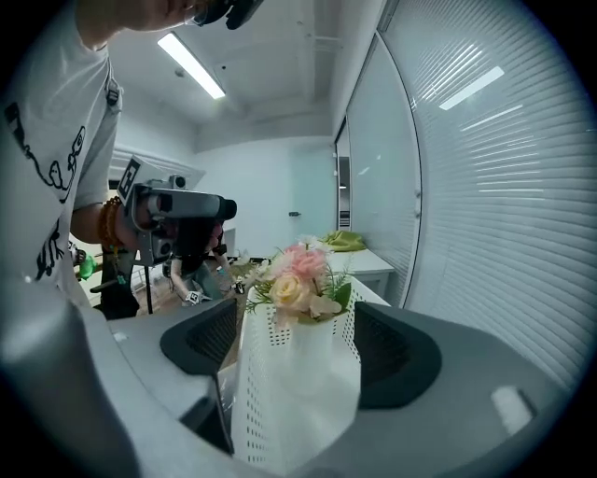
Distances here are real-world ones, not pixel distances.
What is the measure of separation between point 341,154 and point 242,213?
7.100 ft

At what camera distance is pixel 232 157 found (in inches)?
98.61

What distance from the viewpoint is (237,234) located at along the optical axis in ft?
9.102

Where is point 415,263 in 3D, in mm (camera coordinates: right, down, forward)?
(590, 135, 582)

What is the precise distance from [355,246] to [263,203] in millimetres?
2019

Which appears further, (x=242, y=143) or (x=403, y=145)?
(x=242, y=143)

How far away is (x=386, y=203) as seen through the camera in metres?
0.836

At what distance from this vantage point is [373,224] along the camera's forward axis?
1.038 meters

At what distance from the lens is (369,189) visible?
1.068 metres

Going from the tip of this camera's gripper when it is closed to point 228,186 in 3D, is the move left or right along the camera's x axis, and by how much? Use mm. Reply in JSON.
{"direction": "left", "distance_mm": 1407}

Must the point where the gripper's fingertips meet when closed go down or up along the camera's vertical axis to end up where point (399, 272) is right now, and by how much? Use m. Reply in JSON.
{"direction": "down", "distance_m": 0.149}

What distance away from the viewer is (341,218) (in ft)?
8.113

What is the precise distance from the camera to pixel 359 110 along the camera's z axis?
1.016 meters

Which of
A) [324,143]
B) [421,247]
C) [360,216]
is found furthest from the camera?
[324,143]

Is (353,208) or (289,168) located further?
(289,168)

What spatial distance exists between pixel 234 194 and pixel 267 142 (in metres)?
1.207

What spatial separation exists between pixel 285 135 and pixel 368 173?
2044 mm

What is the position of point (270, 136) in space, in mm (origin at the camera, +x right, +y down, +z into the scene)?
(-511, -1920, 2361)

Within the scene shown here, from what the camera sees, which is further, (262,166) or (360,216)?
(262,166)

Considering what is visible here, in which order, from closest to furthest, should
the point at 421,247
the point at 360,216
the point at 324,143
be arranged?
the point at 421,247 → the point at 360,216 → the point at 324,143

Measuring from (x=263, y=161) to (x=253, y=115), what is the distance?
1.095 m

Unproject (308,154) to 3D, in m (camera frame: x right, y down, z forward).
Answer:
(0.193, -1.495, 2.353)

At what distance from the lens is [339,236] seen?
110.8cm

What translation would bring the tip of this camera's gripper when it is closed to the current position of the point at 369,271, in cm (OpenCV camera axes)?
(41.6, 14.2, 63.3)

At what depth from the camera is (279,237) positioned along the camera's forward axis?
269.2 cm

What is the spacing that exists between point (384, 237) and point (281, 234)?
2.020 metres

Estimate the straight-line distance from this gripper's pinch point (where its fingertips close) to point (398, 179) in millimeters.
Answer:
906
